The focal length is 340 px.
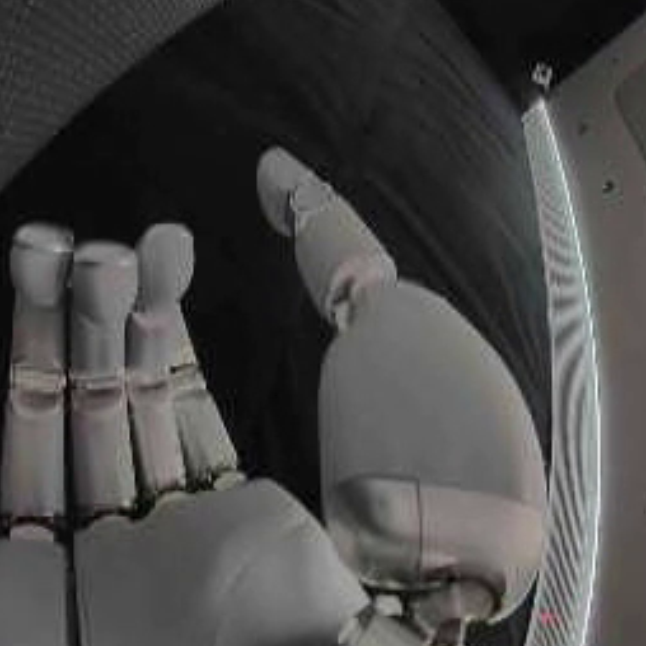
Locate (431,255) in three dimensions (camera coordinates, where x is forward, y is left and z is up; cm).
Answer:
(102.1, -32.9, 15.7)

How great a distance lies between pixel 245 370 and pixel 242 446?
0.107 m

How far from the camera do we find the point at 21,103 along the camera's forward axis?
14.9cm

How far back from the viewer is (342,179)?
2.861 feet

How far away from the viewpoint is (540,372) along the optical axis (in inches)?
53.51

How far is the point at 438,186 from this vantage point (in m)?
1.182

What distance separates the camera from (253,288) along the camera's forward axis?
0.641 meters

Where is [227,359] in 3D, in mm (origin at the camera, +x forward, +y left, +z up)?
(576, 163, -52)

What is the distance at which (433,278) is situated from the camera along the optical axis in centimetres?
98.9

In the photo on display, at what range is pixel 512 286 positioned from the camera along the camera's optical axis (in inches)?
53.95

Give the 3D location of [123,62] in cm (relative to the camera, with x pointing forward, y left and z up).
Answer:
(25.2, 18.4, 20.3)

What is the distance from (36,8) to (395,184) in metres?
1.000

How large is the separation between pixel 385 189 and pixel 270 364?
0.581m

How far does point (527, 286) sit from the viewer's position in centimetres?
149.7

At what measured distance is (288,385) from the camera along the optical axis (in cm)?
63.6
